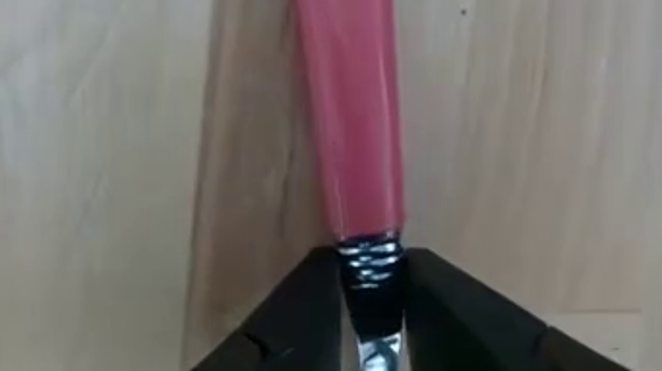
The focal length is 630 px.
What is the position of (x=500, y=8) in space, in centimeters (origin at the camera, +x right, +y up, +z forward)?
(2.6, 2.8, 9.7)

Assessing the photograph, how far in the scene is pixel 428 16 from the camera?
9.3 centimetres

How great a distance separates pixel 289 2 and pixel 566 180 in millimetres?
57

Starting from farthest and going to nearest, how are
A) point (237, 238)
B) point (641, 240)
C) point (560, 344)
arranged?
point (641, 240)
point (237, 238)
point (560, 344)

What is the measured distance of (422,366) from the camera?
0.093m

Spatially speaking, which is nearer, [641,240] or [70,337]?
[70,337]

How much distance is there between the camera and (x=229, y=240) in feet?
0.305

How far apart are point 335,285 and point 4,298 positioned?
0.153 feet

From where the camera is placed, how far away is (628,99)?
11.0cm

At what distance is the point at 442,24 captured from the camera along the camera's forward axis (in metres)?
0.094

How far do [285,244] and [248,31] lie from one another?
3.2 cm

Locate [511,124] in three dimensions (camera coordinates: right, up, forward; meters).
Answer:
(0.030, 0.010, 0.104)

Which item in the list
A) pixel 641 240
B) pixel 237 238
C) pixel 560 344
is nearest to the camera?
pixel 560 344

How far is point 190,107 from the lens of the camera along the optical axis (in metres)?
0.087

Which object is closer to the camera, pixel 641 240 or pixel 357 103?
pixel 357 103

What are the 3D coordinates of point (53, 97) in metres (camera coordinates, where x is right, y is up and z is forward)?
(-0.037, 0.012, 0.082)

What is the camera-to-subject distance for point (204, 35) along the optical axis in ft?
0.279

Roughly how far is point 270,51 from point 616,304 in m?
0.081

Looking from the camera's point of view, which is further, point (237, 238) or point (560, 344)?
point (237, 238)

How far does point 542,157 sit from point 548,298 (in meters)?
0.026

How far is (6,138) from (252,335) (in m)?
0.042

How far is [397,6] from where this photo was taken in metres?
0.091

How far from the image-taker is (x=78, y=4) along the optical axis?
8.0cm
